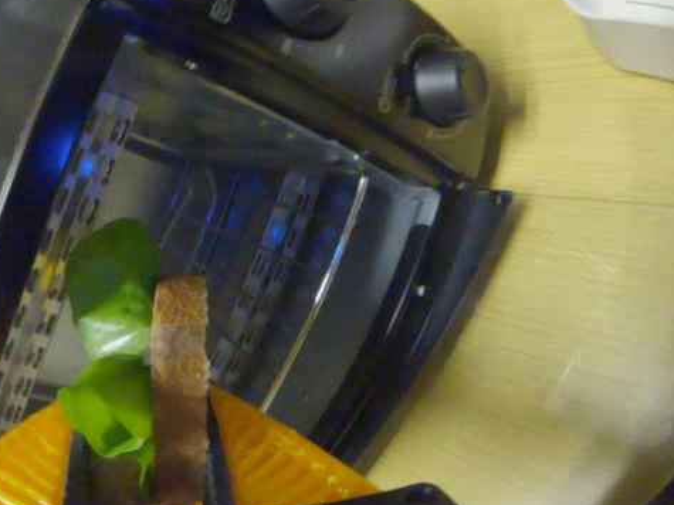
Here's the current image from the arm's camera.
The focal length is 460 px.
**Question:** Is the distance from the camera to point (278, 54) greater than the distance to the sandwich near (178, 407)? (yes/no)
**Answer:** Yes.

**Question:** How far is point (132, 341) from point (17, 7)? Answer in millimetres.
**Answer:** 578 millimetres.

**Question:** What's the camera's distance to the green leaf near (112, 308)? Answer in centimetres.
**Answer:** 11.6 centimetres.

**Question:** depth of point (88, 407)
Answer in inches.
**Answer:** 3.7 inches.

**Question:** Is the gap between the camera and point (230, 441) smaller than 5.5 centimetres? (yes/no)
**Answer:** No.

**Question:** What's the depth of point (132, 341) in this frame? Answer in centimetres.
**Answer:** 11.5 centimetres.

